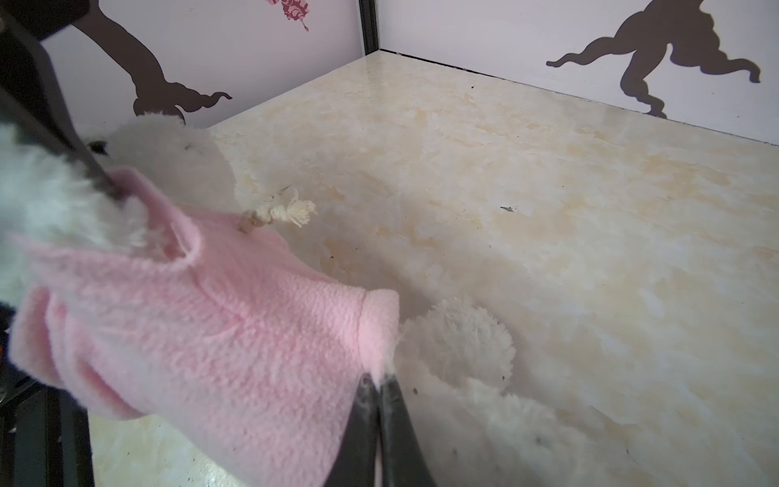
Operator: How should I move — left/right, up/down — so the gripper aims at the shirt at 210,337?
(a) left 5.1 centimetres and down 2.1 centimetres (b) left 5.1 centimetres and up 2.1 centimetres (c) right 5.1 centimetres and down 2.1 centimetres (d) right 5.1 centimetres and up 2.1 centimetres
Robot: b
Operator: For this image, determine the depth of the shirt at 210,337.
(a) 8.5 centimetres (b) 5.3 centimetres
Robot: a
